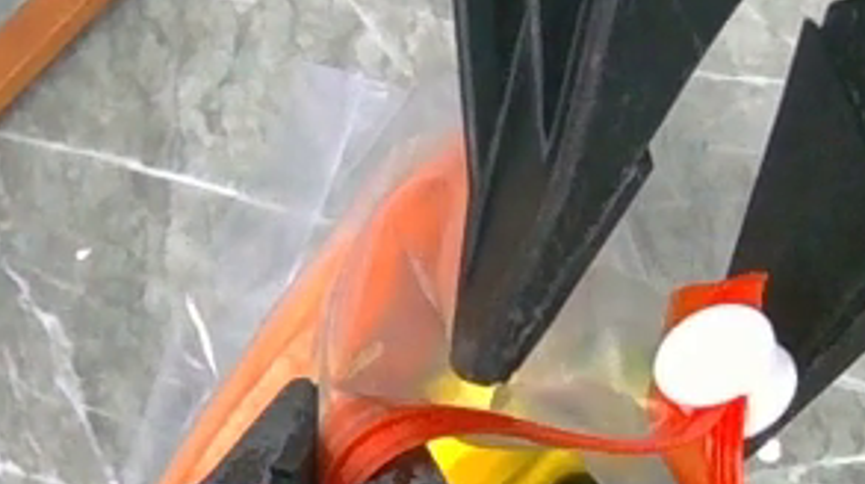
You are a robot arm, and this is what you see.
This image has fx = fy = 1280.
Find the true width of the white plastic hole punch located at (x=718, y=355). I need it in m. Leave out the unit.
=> 0.018
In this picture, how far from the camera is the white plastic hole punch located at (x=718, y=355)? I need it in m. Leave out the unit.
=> 0.161
